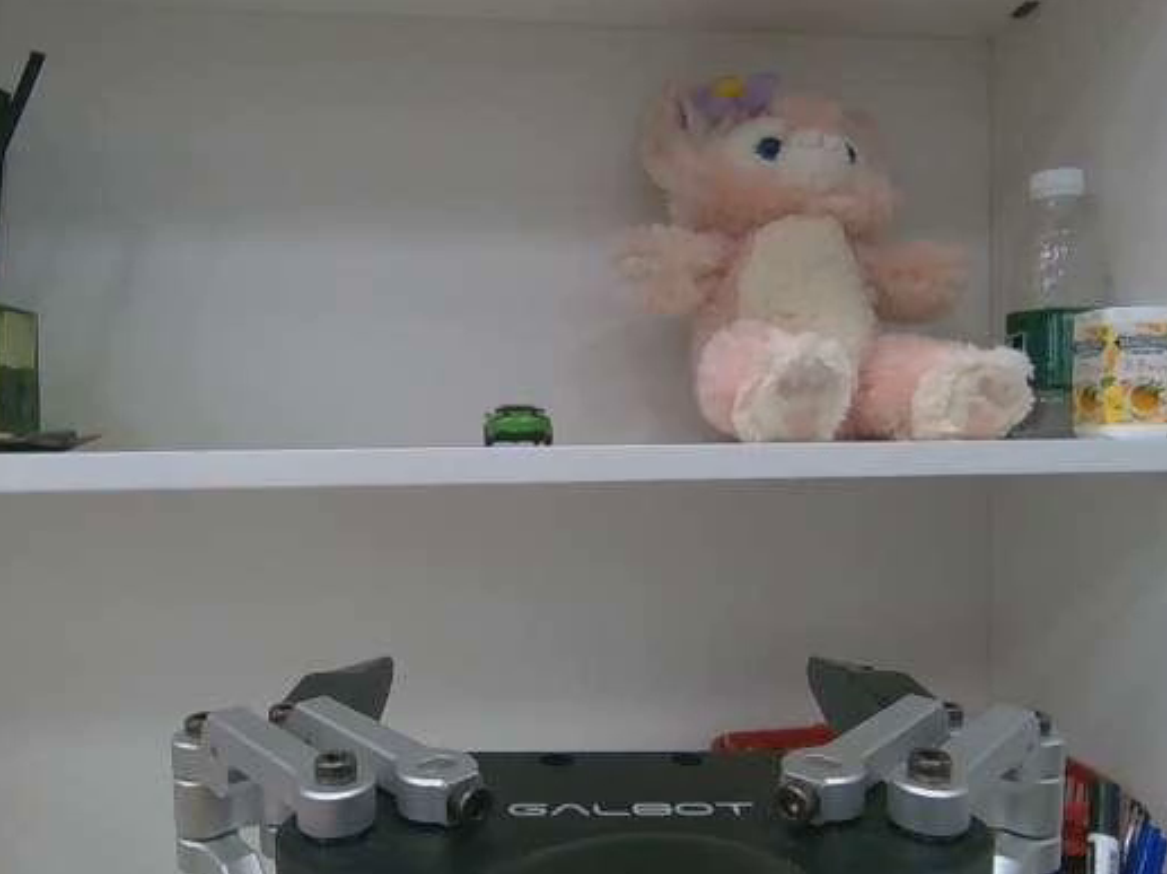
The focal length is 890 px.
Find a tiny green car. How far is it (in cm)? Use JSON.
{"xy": [518, 425], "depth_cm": 51.1}
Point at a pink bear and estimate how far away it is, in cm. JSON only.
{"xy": [809, 265], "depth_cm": 58.1}
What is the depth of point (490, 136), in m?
0.674
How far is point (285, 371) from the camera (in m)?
0.665
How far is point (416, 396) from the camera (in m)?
0.676
